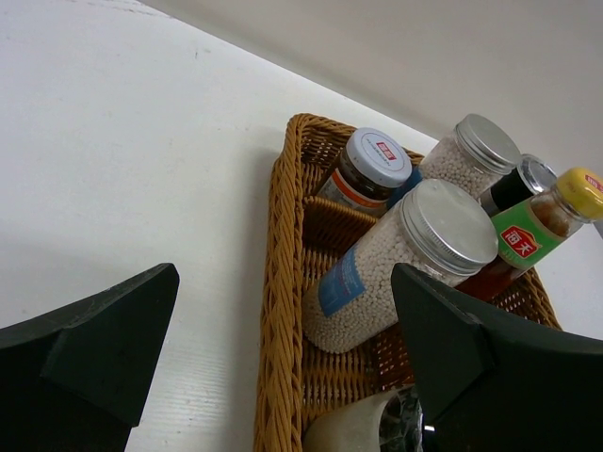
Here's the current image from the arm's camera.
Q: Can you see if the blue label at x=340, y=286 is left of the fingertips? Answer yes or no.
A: no
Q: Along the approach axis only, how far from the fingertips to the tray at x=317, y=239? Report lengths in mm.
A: 129 millimeters
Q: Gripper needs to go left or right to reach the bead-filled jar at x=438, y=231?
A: right
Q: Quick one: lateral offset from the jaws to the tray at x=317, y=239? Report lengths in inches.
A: 1.0 inches right
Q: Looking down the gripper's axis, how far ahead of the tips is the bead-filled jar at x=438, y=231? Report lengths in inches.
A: 1.4 inches
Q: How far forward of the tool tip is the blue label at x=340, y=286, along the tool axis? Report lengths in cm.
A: 4.5 centimeters
